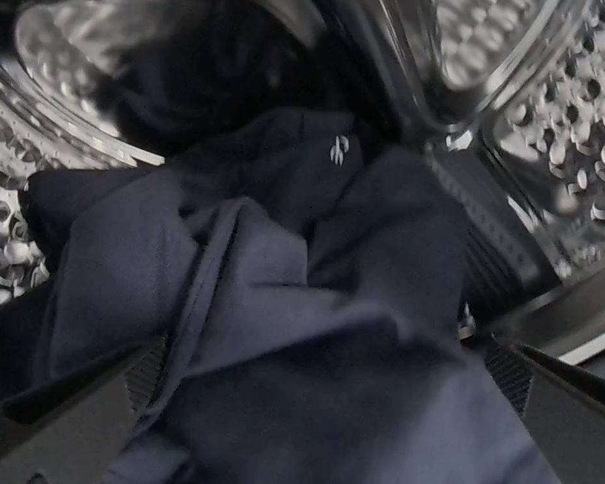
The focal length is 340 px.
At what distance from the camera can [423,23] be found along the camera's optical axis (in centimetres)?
19.6

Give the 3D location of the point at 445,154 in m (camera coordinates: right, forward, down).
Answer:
(0.127, 0.274, -0.075)

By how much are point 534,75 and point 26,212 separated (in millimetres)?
416

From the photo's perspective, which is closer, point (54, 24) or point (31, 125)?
point (54, 24)

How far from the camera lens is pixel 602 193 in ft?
0.603

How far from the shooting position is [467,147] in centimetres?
28.8

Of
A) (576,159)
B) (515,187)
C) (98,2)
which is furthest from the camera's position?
(515,187)

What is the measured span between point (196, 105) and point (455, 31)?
22.3 cm

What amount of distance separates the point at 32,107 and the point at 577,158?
16.75 inches

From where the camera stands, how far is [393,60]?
21.9cm

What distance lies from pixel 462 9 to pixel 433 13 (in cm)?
3.9

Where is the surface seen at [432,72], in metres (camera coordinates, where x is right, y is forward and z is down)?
(0.106, 0.238, -0.136)

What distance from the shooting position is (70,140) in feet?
0.791

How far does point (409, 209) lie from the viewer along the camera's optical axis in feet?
0.575

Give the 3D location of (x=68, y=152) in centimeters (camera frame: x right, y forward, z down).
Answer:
(-19.5, 24.0, -6.6)

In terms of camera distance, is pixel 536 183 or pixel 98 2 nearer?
pixel 98 2

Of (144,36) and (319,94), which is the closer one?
(144,36)

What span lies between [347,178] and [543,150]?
0.182 meters

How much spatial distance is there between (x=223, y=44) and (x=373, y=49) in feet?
0.354

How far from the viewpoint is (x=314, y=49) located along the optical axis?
205mm

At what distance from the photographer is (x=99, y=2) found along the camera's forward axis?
0.533 feet

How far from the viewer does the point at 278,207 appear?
0.608ft

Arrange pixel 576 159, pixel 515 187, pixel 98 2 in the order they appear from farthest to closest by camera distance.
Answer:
pixel 515 187 > pixel 576 159 > pixel 98 2
